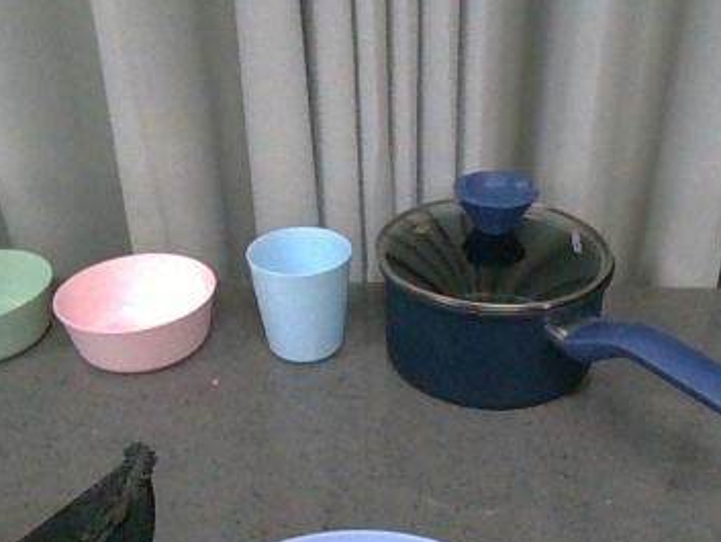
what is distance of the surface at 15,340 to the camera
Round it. 62 cm
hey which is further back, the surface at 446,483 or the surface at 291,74 The surface at 291,74
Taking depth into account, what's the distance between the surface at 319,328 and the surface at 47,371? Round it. 20 cm
